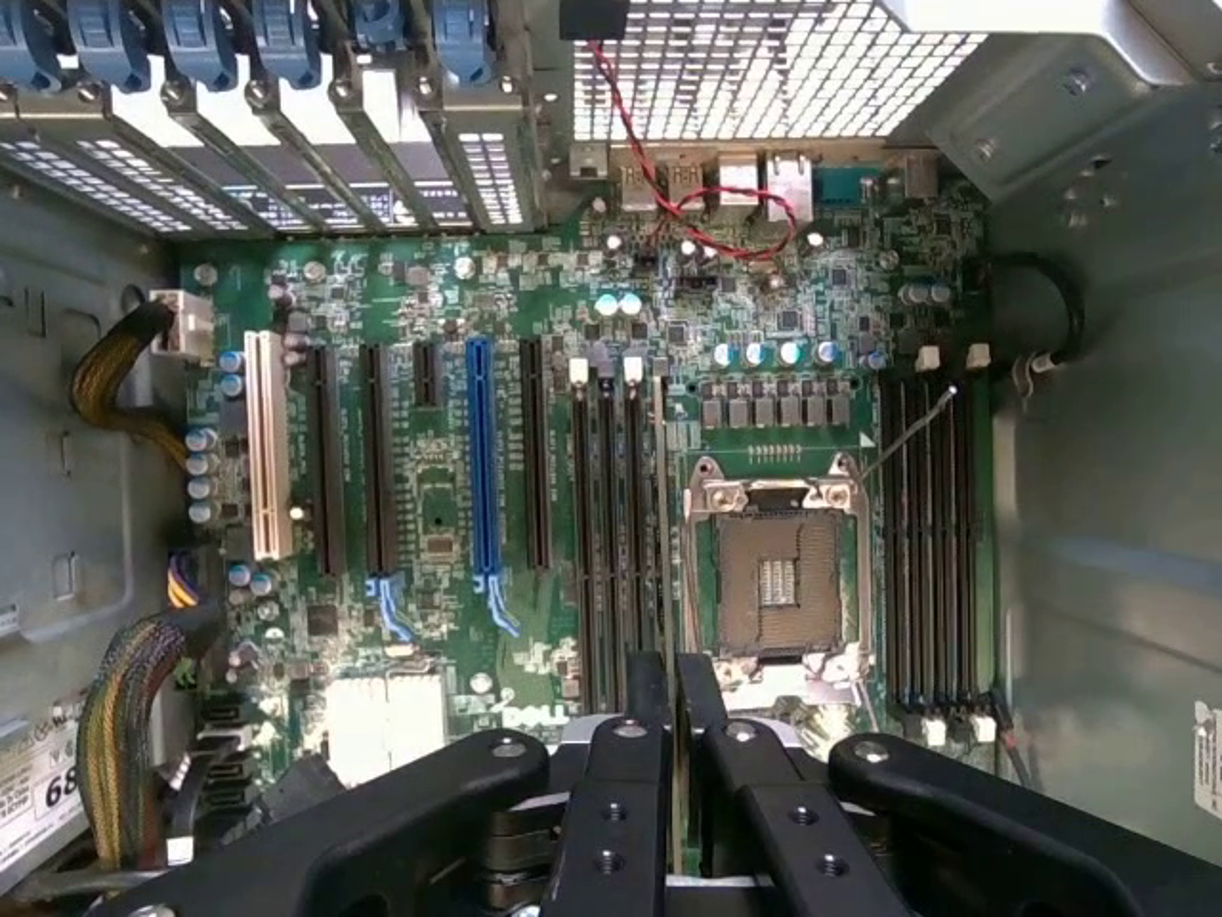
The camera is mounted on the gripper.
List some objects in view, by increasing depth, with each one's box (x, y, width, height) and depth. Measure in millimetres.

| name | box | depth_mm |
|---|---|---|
| blue plastic clip | [67, 0, 84, 94] | 169 |
| blue plastic clip | [433, 0, 62, 86] | 169 |
| blue plastic clip | [162, 0, 75, 92] | 170 |
| blue plastic clip | [252, 0, 69, 90] | 171 |
| multicolored cable bundle | [76, 617, 111, 252] | 215 |
| multicolored cable bundle | [69, 288, 118, 178] | 226 |
| white PCI slot | [244, 331, 48, 229] | 282 |
| black PCIe slot | [307, 348, 41, 227] | 287 |
| black PCIe slot | [361, 344, 38, 231] | 289 |
| black RAM slot | [412, 340, 31, 69] | 291 |
| blue PCIe slot | [466, 338, 53, 298] | 293 |
| black PCIe slot | [519, 338, 33, 231] | 295 |
| green motherboard | [181, 185, 808, 598] | 301 |
| black PCIe slot | [598, 378, 28, 331] | 302 |
| black PCIe slot | [571, 386, 34, 328] | 302 |
| black PCIe slot | [624, 384, 31, 266] | 303 |
| black PCIe slot | [880, 378, 33, 329] | 305 |

